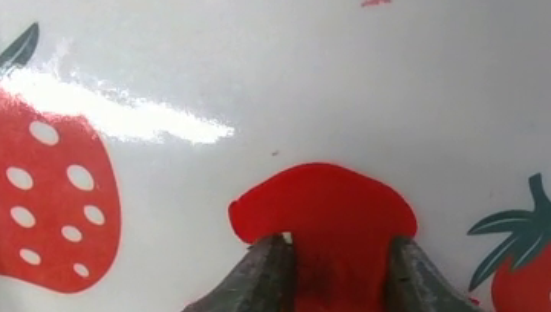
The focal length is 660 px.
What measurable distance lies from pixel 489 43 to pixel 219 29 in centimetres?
5.4

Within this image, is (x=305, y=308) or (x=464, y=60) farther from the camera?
(x=305, y=308)

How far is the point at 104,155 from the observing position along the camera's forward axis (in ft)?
0.482

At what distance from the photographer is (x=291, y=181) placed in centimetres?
14.3

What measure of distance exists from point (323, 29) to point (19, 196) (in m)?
0.076

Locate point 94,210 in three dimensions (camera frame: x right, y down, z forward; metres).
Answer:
(-0.039, 0.012, 0.152)

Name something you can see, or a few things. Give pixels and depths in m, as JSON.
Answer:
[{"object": "dough", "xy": [319, 202], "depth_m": 0.144}]

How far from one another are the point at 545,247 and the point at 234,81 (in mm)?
77

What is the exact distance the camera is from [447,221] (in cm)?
14.2

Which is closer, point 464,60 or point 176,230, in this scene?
point 464,60

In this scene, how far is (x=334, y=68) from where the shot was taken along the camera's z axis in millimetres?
134

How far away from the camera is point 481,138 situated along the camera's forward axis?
0.135 metres

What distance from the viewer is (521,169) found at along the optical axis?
0.445ft

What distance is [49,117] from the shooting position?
14.5 cm

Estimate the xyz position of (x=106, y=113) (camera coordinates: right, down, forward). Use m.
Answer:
(-0.035, -0.009, 0.144)

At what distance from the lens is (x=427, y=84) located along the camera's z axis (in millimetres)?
133

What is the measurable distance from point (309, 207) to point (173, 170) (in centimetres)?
3.0
